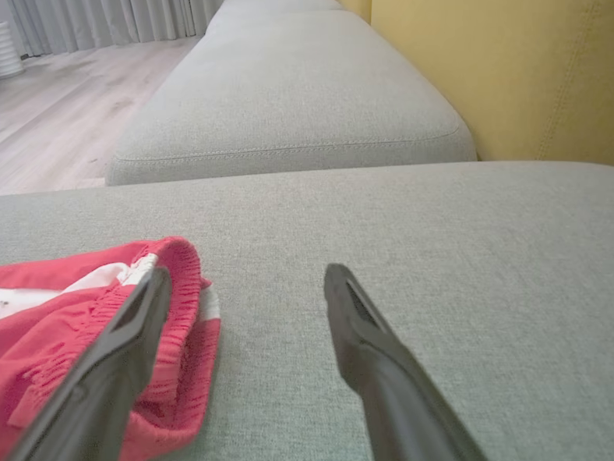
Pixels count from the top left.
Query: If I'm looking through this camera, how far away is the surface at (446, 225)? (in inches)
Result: ~12.1 in
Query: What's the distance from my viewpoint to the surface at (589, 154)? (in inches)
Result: ~20.5 in
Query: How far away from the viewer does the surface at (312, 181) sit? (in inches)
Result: ~15.0 in
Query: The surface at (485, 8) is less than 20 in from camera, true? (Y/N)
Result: N
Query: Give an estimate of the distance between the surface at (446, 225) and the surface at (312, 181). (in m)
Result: ~0.131 m
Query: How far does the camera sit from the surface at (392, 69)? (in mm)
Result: ~742 mm
